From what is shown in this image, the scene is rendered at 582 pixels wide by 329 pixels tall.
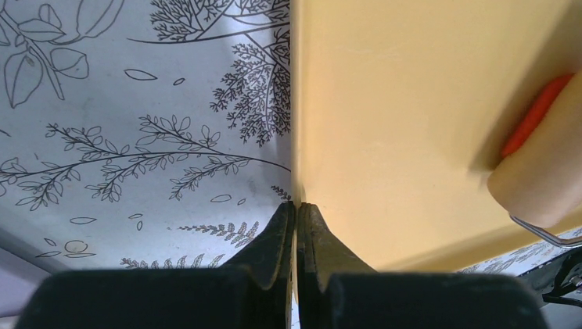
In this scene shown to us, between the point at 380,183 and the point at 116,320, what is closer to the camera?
the point at 116,320

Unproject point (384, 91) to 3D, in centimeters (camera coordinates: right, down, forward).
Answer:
(3.8, -3.0, 13.5)

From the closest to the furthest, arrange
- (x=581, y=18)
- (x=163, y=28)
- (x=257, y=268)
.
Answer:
(x=257, y=268), (x=163, y=28), (x=581, y=18)

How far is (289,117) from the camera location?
0.131 meters

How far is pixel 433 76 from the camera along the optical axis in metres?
0.138

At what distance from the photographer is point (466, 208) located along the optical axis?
0.674 feet

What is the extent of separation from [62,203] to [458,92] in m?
0.165

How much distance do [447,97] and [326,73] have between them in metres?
0.062

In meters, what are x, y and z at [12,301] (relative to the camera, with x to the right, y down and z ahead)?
(-0.108, 0.053, 0.133)

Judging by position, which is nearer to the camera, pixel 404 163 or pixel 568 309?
pixel 404 163

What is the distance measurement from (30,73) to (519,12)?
0.173 m

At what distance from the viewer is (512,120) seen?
0.170 meters

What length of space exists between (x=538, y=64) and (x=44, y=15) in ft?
0.625

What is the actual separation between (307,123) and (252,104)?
24mm

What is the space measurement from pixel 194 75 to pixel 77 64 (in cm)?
3.2

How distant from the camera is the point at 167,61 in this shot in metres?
0.106

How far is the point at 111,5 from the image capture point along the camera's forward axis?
0.305ft

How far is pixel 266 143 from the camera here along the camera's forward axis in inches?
5.30

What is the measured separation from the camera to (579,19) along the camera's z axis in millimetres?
143

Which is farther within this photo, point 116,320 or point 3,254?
point 3,254

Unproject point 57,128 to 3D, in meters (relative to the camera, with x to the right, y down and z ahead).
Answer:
(-0.073, -0.011, 0.107)

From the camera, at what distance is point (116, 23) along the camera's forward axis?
9.6 centimetres

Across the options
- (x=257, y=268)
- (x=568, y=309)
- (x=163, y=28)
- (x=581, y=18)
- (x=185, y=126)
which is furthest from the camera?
(x=568, y=309)
